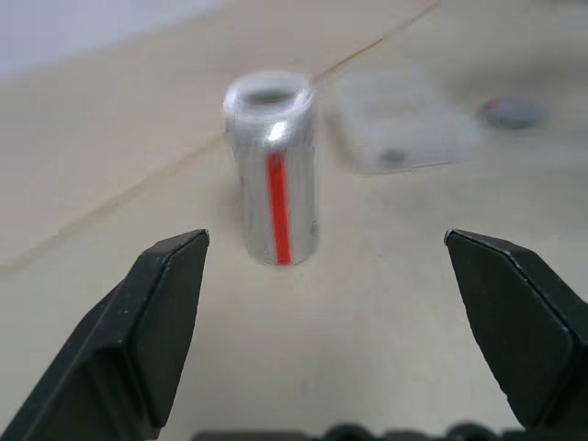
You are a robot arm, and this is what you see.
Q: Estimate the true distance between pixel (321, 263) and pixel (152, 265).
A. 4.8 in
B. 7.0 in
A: B.
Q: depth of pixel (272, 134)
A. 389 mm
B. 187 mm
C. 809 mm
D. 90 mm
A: B.
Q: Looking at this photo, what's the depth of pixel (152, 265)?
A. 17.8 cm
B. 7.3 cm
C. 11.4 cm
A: B.
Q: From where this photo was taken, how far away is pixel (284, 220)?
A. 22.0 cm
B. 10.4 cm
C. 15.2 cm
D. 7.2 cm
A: A.
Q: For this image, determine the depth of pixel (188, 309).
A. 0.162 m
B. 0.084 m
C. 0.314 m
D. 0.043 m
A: B.
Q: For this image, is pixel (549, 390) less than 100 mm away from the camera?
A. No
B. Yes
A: B.
